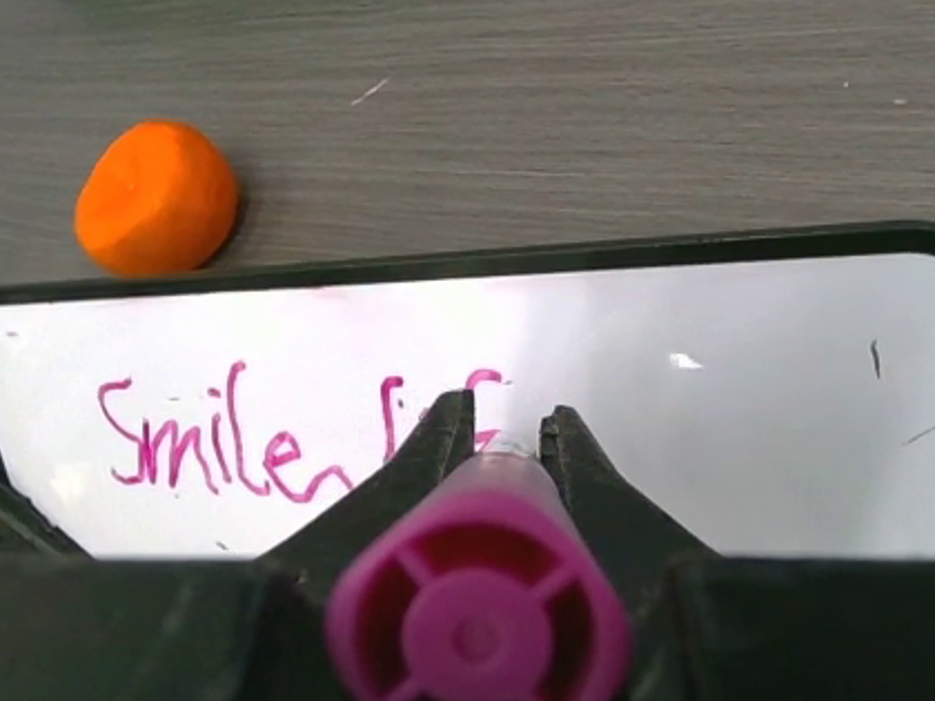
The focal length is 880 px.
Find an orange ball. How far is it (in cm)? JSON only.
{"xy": [154, 212], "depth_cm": 41.0}
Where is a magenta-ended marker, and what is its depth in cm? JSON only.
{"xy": [477, 624], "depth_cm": 5.0}
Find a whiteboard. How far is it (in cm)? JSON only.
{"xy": [802, 406], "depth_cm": 17.6}
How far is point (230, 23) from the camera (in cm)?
51.8
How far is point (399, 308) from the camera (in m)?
0.21
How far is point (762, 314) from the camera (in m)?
0.17
